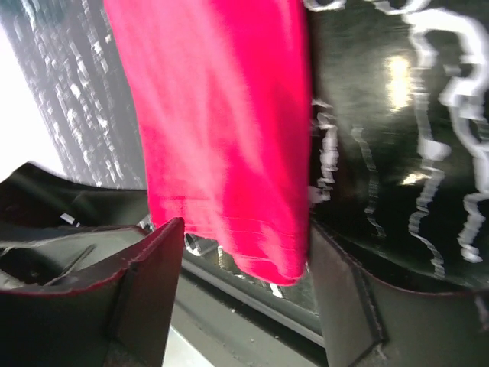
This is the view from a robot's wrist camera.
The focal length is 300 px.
the red cloth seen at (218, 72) offset from gripper (L/R): Left by 11 millimetres.
axial distance tip to the red cloth: 46 millimetres.
